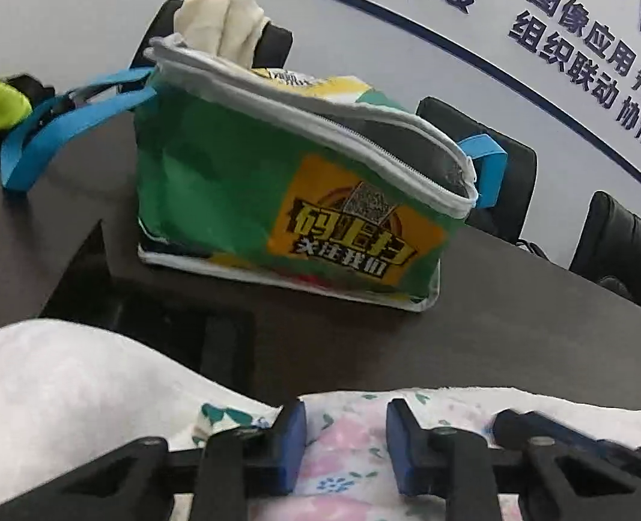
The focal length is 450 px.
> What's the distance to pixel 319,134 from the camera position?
Pixel 319,134 sits 28.2 cm from the camera.
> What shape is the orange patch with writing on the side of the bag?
It is roughly a four-sided, slanted rectangle.
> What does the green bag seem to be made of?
It looks like a shiny, plastic-coated woven fabric with pale trim.
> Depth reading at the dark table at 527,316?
In this image, the depth of the dark table at 527,316 is roughly 51.5 cm.
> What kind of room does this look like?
A meeting room or office
